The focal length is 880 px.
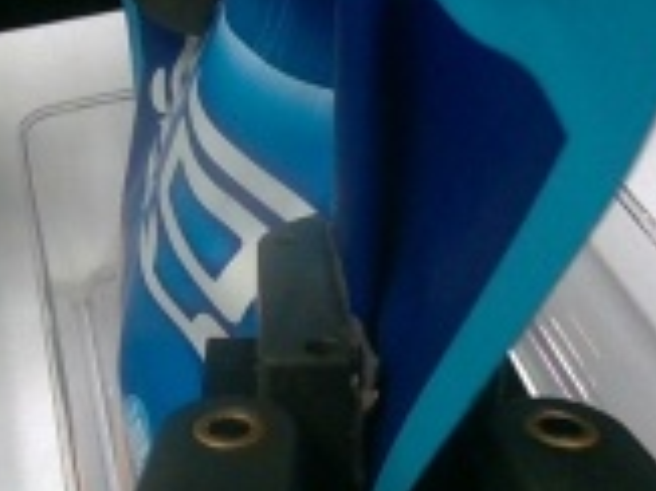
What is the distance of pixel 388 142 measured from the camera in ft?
0.248

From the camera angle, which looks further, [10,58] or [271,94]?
[10,58]

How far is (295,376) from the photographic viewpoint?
77 mm

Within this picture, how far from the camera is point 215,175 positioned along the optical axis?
0.460 ft

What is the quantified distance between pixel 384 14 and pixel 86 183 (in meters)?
0.230

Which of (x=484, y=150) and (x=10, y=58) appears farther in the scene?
(x=10, y=58)

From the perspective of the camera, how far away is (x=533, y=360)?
29.5 cm

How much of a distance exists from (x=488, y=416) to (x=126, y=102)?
0.720ft

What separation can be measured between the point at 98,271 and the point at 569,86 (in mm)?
284

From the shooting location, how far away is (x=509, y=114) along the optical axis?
60 mm

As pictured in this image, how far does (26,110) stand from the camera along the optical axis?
1.295 feet

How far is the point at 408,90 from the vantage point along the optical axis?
7.1 cm

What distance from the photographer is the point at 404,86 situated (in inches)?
2.81

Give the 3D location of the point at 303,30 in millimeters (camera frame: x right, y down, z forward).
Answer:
(-3, -26, 107)

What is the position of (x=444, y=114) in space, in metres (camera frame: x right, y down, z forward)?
(0.009, -0.010, 0.067)

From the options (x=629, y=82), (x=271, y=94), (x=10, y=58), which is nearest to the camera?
(x=629, y=82)

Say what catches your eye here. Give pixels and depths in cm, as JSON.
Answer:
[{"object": "pouch", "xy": [472, 134], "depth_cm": 6.4}]

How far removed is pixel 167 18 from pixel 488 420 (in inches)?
3.89
